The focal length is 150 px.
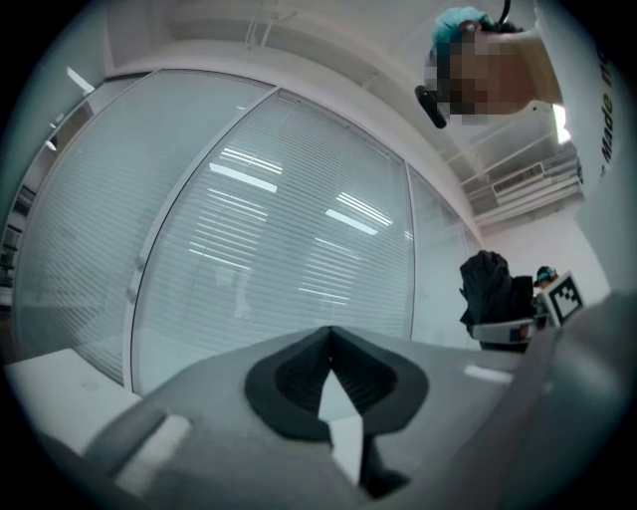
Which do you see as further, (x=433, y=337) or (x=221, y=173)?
(x=433, y=337)

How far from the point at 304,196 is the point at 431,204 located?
4.509 feet

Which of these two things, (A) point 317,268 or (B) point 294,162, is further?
(B) point 294,162

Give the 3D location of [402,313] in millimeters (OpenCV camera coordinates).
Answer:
(470, 340, 765)

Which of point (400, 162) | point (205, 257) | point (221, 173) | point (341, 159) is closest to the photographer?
point (205, 257)

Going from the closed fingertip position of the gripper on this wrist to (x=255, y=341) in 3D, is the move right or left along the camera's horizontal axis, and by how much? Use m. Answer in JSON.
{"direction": "left", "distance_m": 0.215}

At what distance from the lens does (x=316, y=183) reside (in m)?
0.68

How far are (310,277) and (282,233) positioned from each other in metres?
0.20

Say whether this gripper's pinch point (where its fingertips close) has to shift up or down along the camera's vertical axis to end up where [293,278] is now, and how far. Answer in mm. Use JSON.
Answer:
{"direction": "down", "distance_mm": 34}

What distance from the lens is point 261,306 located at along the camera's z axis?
17.92 inches

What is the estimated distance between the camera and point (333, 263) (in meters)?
0.62

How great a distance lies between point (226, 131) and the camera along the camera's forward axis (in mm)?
519

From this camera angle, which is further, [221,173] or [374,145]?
[374,145]

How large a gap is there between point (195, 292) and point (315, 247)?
44.6 centimetres

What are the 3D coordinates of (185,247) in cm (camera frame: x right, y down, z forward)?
(-42.7, -2.1, 38.3)

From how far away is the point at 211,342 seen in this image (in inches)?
14.10

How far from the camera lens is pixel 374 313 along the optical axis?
2.194 feet

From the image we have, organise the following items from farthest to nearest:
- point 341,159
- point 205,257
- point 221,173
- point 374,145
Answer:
1. point 374,145
2. point 341,159
3. point 221,173
4. point 205,257

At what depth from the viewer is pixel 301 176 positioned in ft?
2.13

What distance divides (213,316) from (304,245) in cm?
39.6

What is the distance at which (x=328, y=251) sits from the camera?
62.4 centimetres

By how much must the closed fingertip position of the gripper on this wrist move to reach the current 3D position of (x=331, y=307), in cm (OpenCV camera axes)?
(3.8, 15.7, 46.1)

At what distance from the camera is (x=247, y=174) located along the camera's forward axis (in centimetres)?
53.2

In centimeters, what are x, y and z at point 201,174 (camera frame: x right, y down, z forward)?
(-45.1, -30.1, 44.4)

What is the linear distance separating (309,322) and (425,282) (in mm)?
902

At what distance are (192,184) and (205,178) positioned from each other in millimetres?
53

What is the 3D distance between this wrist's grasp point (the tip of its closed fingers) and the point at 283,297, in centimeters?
41.9
